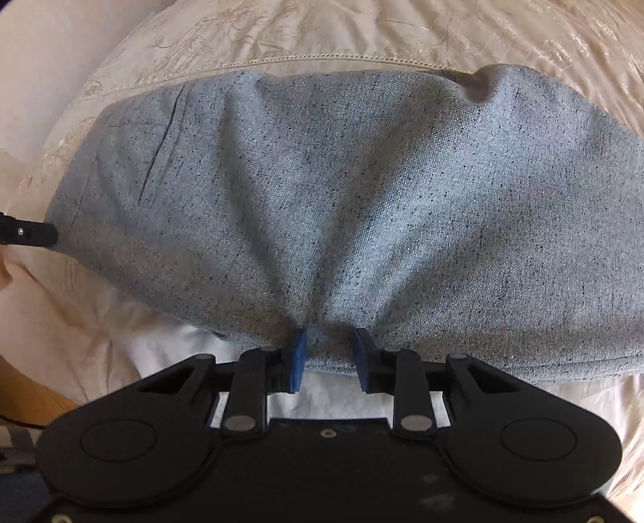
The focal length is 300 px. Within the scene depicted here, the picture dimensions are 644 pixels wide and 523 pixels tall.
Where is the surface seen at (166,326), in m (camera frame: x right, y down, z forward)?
(-0.097, 0.039, 0.157)

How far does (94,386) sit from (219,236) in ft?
0.56

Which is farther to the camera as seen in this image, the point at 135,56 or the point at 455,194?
the point at 135,56

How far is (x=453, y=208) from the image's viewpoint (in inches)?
5.35

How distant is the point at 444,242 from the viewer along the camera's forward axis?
0.14 m

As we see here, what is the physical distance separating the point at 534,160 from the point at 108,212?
0.28 m

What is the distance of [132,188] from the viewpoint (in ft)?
0.58

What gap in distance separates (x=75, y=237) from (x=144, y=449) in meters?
0.24

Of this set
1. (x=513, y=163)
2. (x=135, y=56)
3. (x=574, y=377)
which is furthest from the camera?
(x=135, y=56)

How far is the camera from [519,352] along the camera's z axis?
0.375 feet

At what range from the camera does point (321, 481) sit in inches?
1.62

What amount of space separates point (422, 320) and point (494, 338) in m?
0.04

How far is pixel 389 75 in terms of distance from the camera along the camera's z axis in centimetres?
15.2

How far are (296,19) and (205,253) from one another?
263 mm

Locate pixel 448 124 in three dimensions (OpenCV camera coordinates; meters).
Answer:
(0.061, -0.070, 0.133)

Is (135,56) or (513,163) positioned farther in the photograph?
(135,56)

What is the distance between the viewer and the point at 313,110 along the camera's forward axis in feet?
0.53

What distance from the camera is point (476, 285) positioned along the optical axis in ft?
0.42

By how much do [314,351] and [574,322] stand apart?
132 millimetres

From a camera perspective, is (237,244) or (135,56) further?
(135,56)

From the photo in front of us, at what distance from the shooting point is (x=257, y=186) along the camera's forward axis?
15.6 centimetres

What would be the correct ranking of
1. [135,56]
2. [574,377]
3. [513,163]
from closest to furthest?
[574,377], [513,163], [135,56]

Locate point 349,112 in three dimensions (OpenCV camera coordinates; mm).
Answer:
(11, -85, 155)
